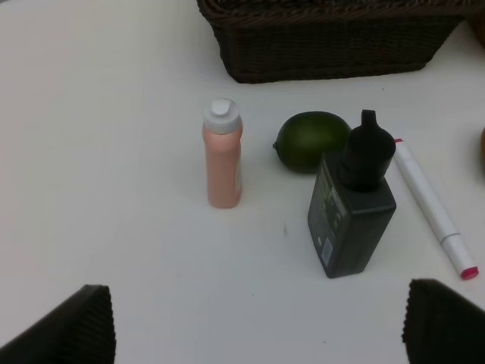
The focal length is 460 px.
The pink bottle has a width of 2.8cm.
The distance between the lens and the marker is 41.0cm.
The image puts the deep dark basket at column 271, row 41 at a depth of 48.3cm.
